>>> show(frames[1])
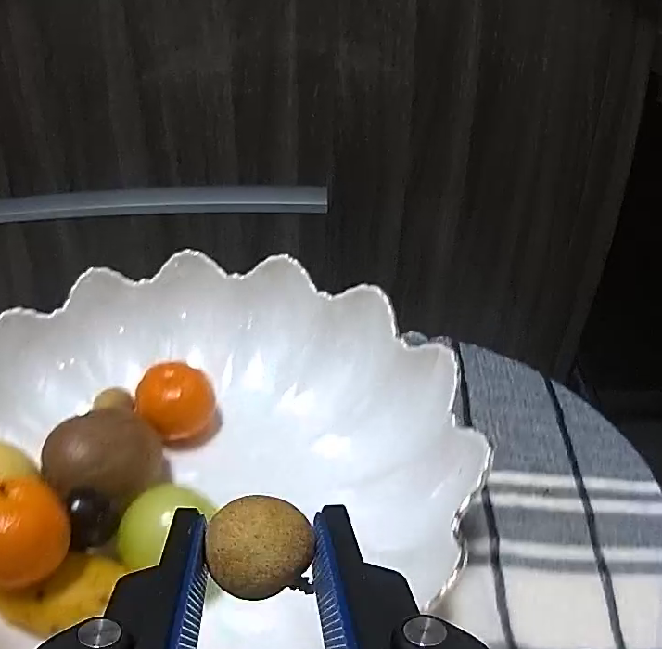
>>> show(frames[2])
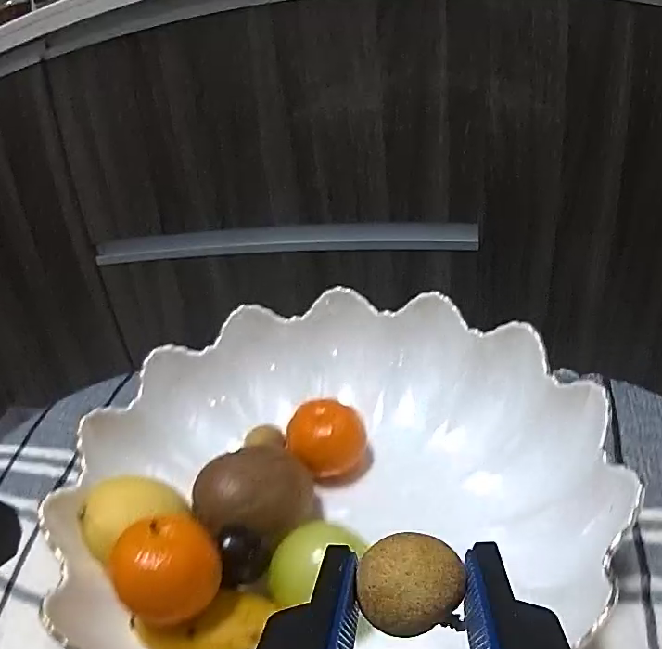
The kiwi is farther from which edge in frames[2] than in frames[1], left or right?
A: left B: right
A: left
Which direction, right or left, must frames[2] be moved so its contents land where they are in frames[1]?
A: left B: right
A: left
